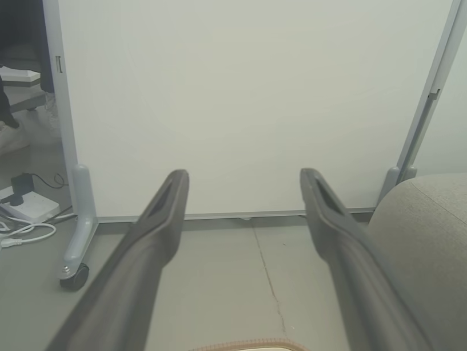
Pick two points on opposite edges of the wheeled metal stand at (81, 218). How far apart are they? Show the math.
Actual size ≈ 27.8 cm
Opposite edges: (73, 290), (88, 169)
Size in pixels = √((88 − 73)² + (290 − 169)²) = 122 px
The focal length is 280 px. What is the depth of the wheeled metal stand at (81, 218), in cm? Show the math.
Depth = focal length × actual size ÷ size in pixels = 280 × 27.8 ÷ 122 = 63.8 cm
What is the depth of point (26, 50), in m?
1.048
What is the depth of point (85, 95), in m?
0.622
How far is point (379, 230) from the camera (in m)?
0.650
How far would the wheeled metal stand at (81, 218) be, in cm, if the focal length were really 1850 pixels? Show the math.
Depth = focal length × actual size ÷ size in pixels = 1850 × 27.8 ÷ 122 = 421.6 cm
